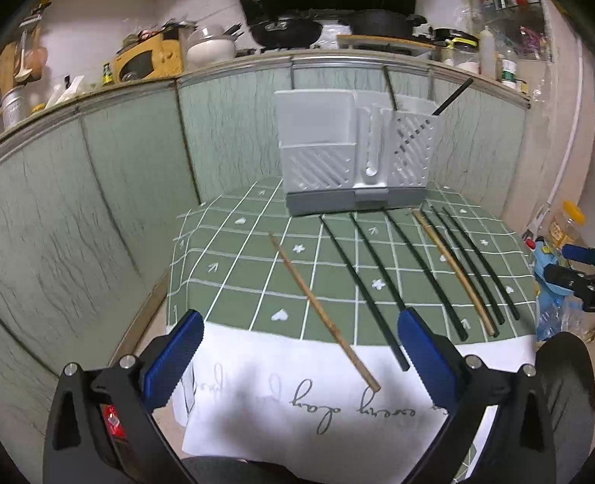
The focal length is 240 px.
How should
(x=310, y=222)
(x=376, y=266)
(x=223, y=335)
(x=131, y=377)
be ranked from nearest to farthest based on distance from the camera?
(x=131, y=377), (x=223, y=335), (x=376, y=266), (x=310, y=222)

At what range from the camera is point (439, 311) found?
207 millimetres

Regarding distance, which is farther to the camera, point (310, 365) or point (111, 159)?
point (111, 159)

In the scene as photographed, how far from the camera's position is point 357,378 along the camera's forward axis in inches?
6.46

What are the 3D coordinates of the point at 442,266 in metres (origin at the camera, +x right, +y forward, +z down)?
(0.183, 0.256, 0.030)

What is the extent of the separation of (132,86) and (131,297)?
2.221 ft

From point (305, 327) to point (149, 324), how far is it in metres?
0.766

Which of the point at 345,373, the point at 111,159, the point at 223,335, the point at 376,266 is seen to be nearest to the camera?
the point at 345,373

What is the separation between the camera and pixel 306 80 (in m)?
0.628

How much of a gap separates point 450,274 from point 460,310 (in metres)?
0.054

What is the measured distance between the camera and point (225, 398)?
0.155 meters

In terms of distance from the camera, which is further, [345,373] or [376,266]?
[376,266]

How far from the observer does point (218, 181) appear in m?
0.913

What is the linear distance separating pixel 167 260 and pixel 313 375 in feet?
2.702

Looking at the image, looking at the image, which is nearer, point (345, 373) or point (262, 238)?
point (345, 373)

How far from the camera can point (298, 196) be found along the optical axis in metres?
0.335

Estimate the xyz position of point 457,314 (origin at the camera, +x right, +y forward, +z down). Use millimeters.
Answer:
(169, 200, 76)

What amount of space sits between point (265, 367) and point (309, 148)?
0.863ft

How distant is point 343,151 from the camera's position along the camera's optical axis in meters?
0.303

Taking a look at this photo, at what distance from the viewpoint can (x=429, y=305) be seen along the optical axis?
8.45 inches

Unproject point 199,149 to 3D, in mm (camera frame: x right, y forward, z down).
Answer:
(-392, 834, -371)

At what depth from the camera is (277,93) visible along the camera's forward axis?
268 millimetres

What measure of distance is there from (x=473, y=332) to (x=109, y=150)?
2.790 ft
